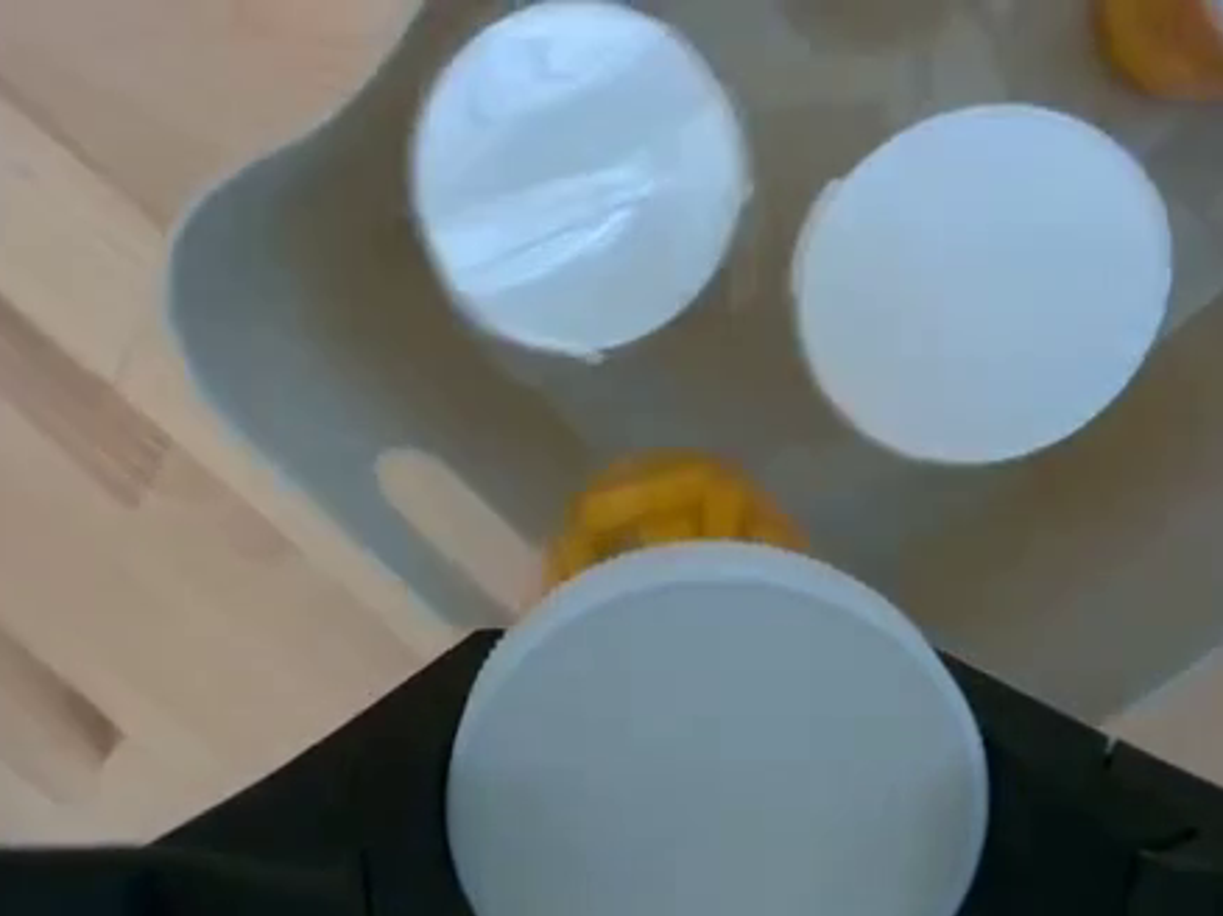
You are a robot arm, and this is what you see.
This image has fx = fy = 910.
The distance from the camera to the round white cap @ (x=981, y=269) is 0.113 m.
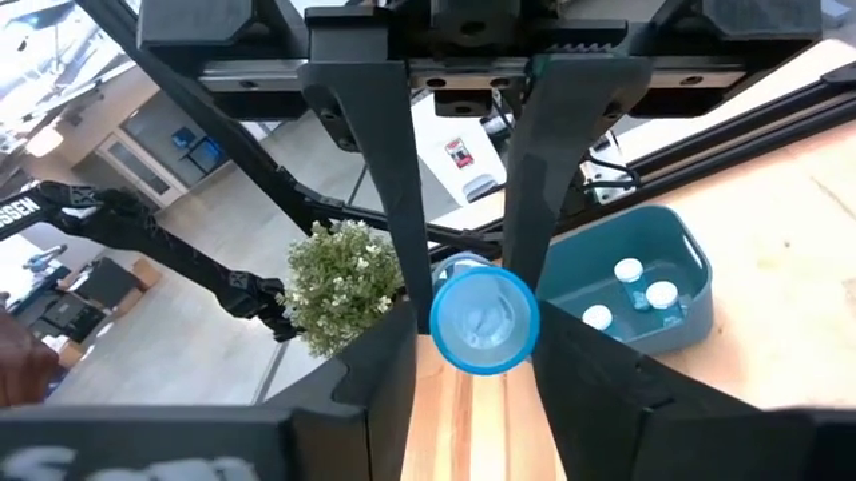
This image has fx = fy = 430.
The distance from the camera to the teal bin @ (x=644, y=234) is 0.482 m.
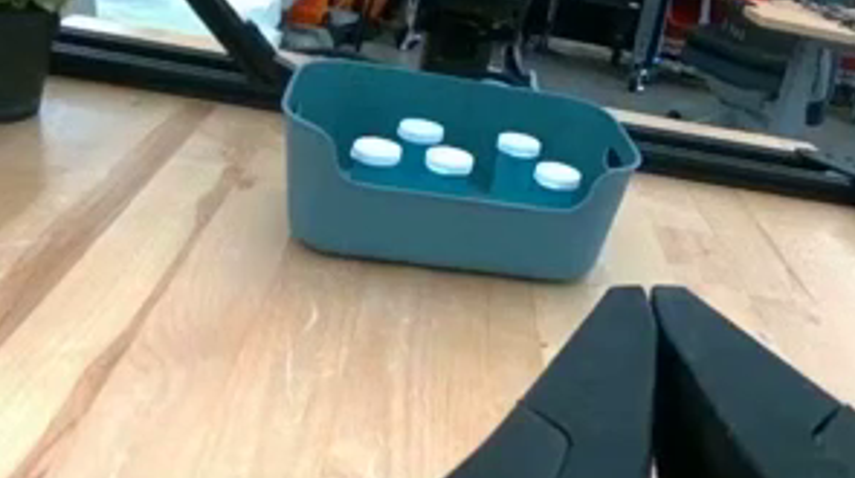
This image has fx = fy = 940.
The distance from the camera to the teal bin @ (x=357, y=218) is 0.508 m.
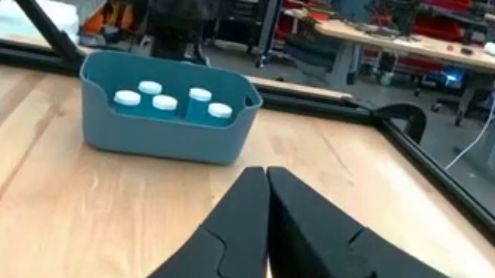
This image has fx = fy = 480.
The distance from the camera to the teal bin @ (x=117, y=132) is 0.507 m.
